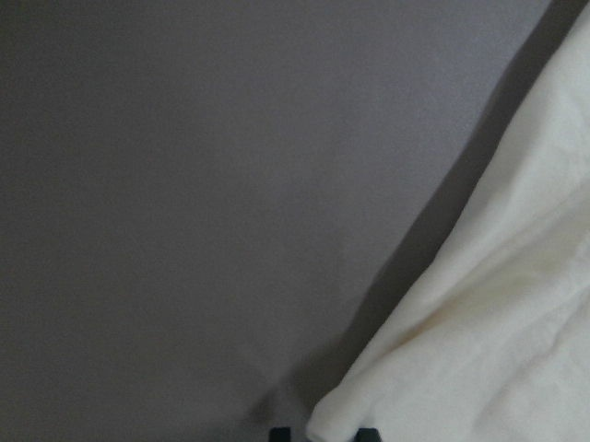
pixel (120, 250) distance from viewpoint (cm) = 14.4
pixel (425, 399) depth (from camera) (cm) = 17.4
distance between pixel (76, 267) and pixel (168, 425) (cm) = 6.5
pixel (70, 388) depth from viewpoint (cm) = 14.3
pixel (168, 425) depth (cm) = 15.4
